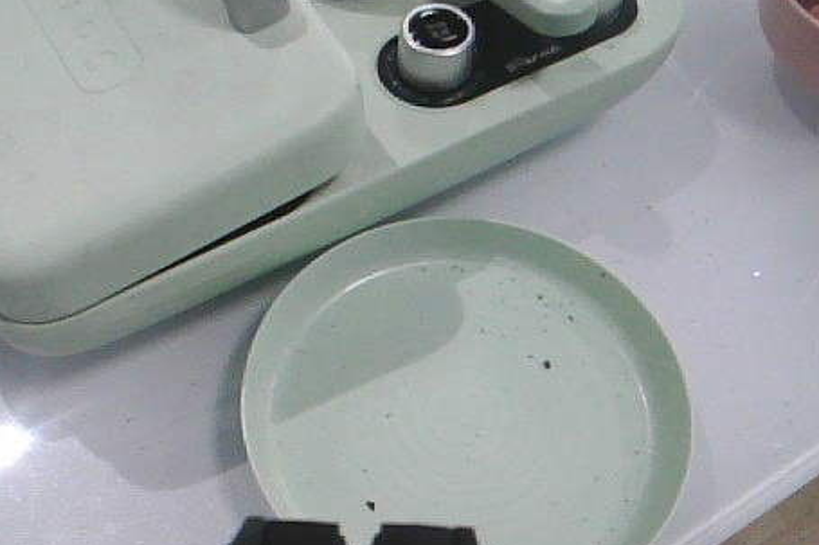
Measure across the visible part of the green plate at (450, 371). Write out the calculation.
True size ≈ 18.4 cm
Edges: (254, 343), (686, 469)
Size in the image = √((686 - 254)² + (469 - 343)²) = 450 px
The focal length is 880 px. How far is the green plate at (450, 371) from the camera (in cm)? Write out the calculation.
Depth = focal length · true size / size in the image = 880 · 18.4 / 450 = 36.0 cm
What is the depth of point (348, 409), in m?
0.376
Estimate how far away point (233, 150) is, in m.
0.320
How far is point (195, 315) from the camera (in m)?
0.403
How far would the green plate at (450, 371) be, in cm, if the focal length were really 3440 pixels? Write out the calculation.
Depth = focal length · true size / size in the image = 3440 · 18.4 / 450 = 140.7 cm
